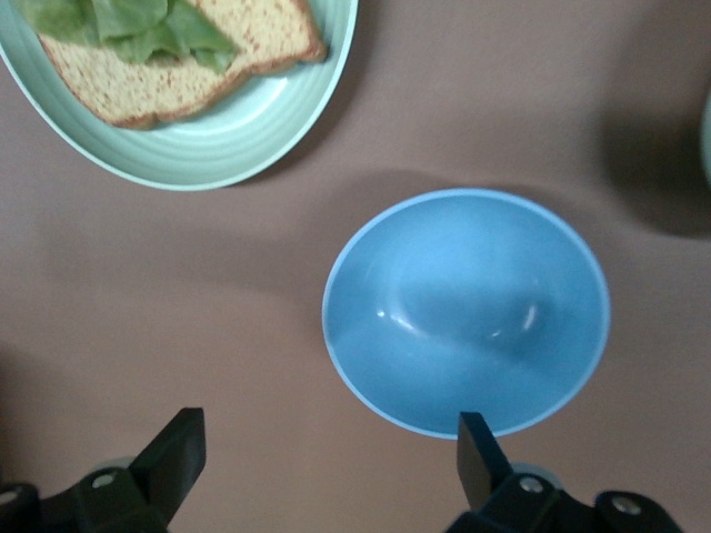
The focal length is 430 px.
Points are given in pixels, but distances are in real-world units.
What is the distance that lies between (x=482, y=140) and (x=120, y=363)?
11.86 inches

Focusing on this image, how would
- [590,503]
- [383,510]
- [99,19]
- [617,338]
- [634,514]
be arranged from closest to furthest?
[634,514] → [99,19] → [617,338] → [590,503] → [383,510]

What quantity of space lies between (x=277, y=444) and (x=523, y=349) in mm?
198

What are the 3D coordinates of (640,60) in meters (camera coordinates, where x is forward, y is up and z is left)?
(0.205, 0.101, -0.135)

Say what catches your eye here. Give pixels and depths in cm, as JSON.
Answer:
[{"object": "blue bowl", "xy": [467, 305], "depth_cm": 25.9}]

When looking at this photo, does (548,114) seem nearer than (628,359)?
Yes

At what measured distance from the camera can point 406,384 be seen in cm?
24.9

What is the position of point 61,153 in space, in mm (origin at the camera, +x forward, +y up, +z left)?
(273, 75, 190)

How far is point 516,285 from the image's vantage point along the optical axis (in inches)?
9.70

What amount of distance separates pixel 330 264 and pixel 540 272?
0.122 meters

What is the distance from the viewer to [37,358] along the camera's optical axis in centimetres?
33.8

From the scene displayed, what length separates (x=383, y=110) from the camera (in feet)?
0.763

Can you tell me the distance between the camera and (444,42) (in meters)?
0.217

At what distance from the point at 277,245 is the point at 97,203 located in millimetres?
125

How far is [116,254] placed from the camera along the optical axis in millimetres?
293

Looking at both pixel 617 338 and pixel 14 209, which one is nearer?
pixel 617 338

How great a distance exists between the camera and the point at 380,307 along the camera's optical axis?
0.260 meters

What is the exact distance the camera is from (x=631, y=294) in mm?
245
